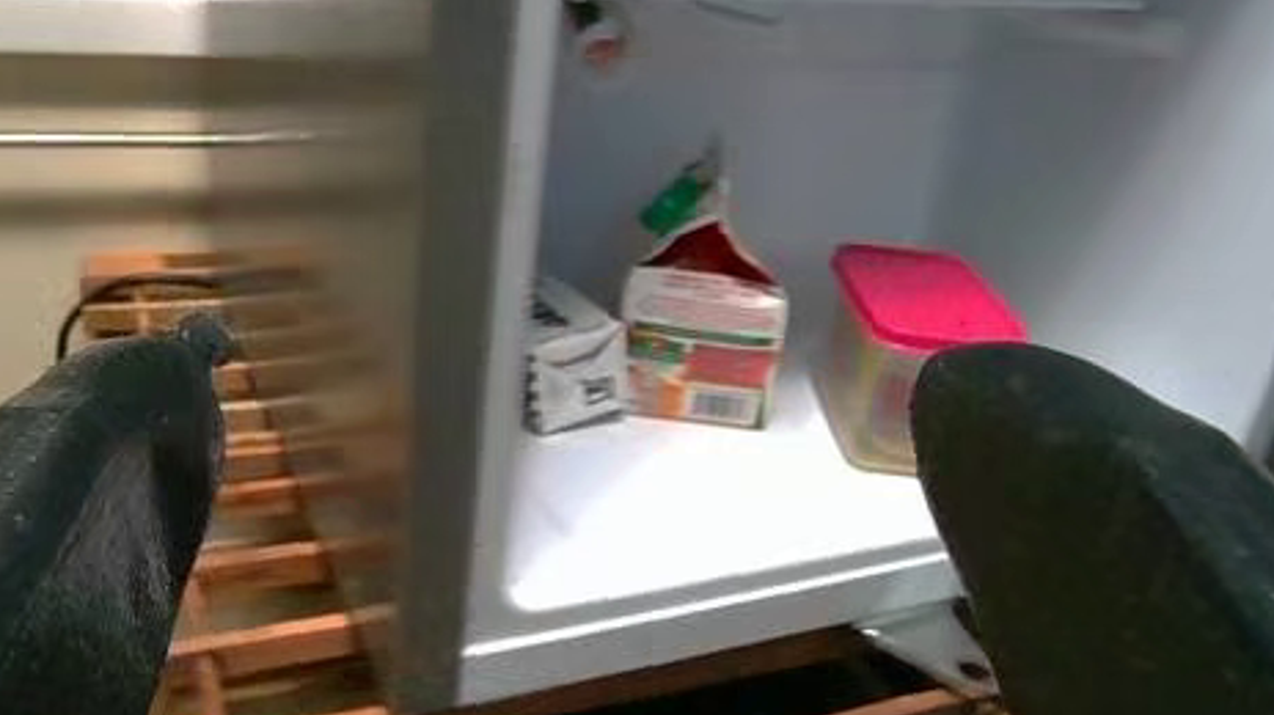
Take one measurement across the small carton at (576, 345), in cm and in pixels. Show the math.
True size ≈ 5.5 cm
Endpoints: (576, 292), (576, 424)
Size in pixels = 424 − 292 = 132 px
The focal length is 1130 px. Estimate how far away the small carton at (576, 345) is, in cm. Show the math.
Depth = focal length × true size ÷ size in pixels = 1130 × 5.5 ÷ 132 = 47.1 cm
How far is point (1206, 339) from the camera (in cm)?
47.4
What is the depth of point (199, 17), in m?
0.655
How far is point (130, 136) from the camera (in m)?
0.670
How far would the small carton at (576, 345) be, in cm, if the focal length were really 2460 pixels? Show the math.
Depth = focal length × true size ÷ size in pixels = 2460 × 5.5 ÷ 132 = 102.5 cm
